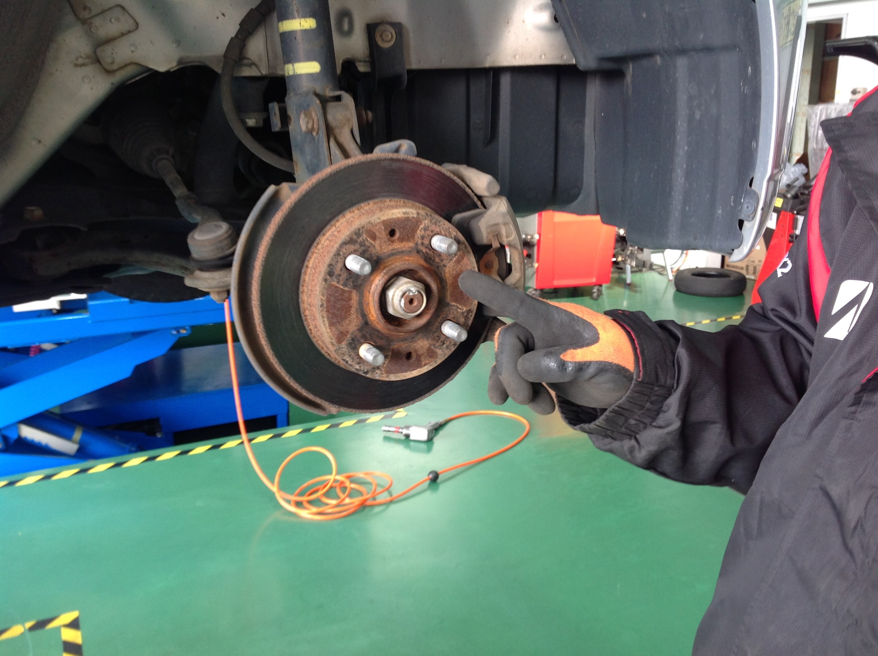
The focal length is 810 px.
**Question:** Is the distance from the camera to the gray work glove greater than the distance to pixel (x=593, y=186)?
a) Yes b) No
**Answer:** b

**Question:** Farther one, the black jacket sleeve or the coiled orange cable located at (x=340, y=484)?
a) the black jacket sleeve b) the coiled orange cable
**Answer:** b

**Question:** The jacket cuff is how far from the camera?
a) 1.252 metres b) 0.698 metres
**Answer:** b

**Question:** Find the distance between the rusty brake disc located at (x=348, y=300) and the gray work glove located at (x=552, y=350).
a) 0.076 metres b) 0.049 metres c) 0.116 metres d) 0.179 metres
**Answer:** d

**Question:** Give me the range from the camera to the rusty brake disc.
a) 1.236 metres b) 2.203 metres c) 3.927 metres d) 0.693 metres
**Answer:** d

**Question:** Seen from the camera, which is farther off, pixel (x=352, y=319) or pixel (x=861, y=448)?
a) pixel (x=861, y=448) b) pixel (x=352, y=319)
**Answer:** b

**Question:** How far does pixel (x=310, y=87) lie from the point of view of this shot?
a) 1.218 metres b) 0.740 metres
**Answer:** b

